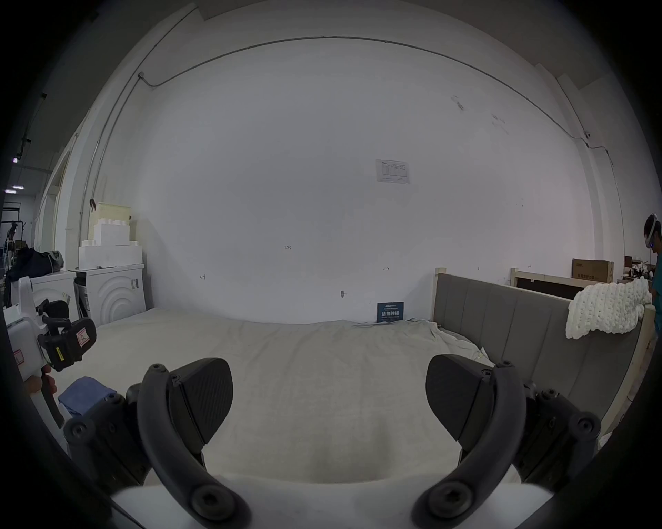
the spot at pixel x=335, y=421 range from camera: 39.7 cm
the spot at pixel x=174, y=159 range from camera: 114.2 cm
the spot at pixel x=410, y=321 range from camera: 110.7 cm
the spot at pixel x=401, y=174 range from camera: 116.4 cm
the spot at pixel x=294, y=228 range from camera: 118.5 cm
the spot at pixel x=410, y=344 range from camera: 80.5 cm
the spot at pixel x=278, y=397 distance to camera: 48.2 cm
